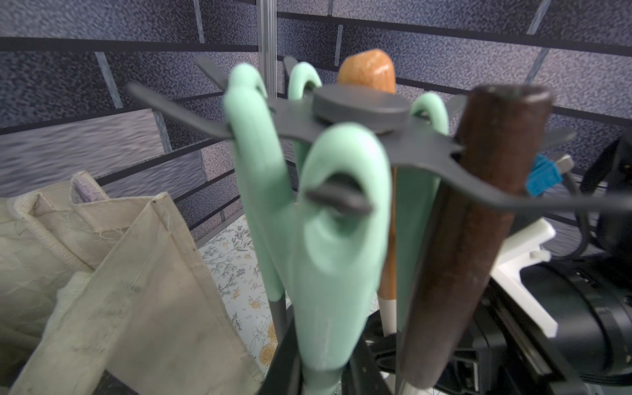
Report the depth value at the surface at column 170, row 324.
(a) 103 mm
(b) 293 mm
(c) 146 mm
(d) 207 mm
Answer: d
Which is further off, the surface at column 464, row 21 or the surface at column 564, row 266?
(a) the surface at column 564, row 266
(b) the surface at column 464, row 21
Answer: b
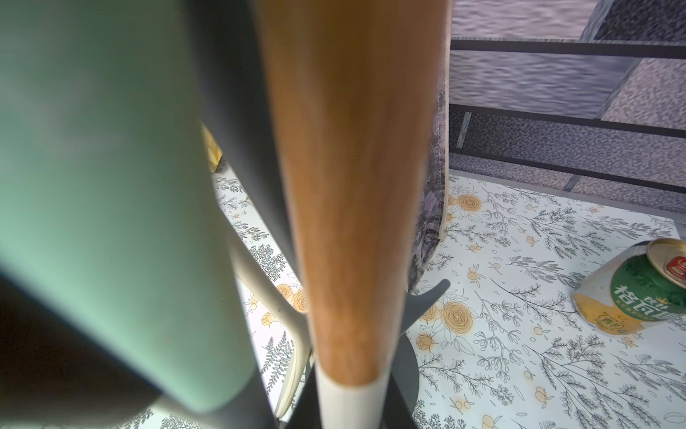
Report the depth value at the surface at column 336, row 378.
(a) 25 mm
(b) 60 mm
(c) 16 mm
(d) 39 mm
Answer: b
